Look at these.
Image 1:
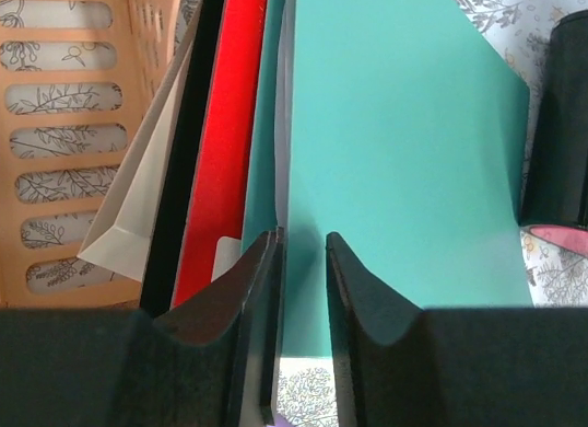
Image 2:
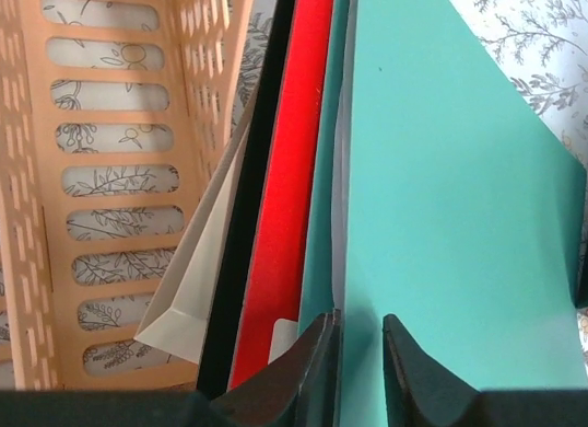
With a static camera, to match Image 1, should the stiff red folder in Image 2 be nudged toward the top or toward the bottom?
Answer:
Toward the top
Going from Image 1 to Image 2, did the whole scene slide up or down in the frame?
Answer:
Down
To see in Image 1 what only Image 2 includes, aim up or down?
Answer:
Up
